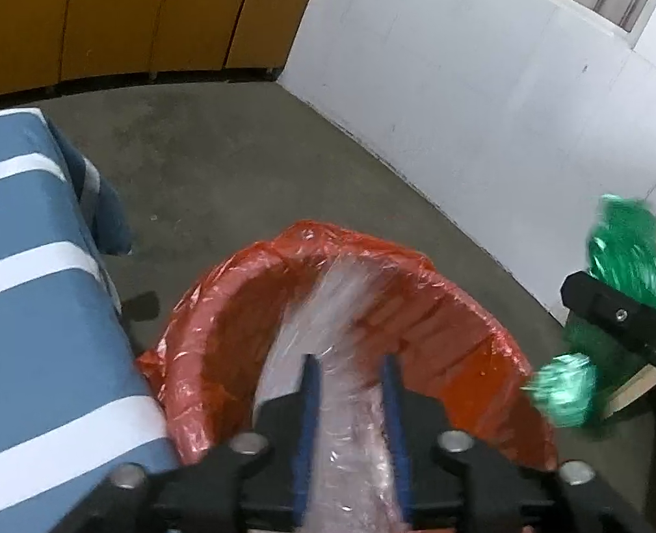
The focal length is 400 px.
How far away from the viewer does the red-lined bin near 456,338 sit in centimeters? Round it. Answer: Somewhere near 35 centimetres.
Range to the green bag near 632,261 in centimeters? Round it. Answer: 15 centimetres from the camera.
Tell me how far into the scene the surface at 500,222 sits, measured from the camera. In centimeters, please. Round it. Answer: Around 139 centimetres.
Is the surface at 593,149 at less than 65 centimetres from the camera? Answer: No
